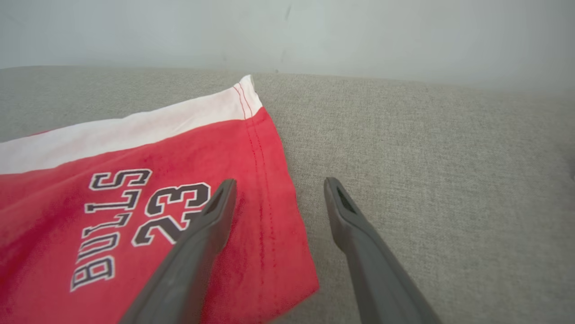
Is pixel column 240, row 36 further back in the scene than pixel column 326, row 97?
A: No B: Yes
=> B
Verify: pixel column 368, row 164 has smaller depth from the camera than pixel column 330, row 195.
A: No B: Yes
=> A
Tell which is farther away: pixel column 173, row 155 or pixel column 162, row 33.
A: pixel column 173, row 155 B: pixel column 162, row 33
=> B
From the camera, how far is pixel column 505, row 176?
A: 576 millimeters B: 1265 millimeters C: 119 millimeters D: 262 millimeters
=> C
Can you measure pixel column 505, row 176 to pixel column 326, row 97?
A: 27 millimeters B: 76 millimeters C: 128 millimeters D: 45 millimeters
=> C
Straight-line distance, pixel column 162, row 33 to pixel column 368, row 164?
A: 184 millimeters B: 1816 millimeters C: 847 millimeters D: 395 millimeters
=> D
